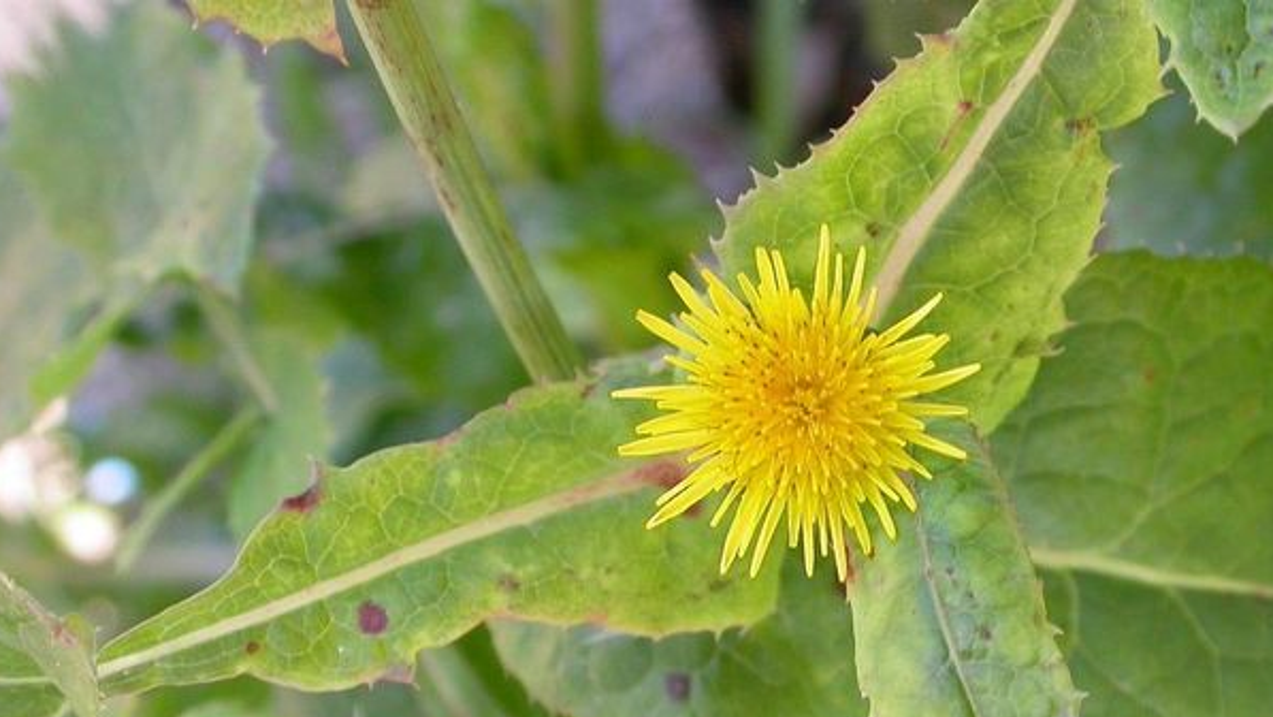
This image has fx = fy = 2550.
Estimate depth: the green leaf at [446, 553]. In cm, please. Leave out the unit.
17.9
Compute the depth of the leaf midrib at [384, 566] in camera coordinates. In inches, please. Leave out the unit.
7.0
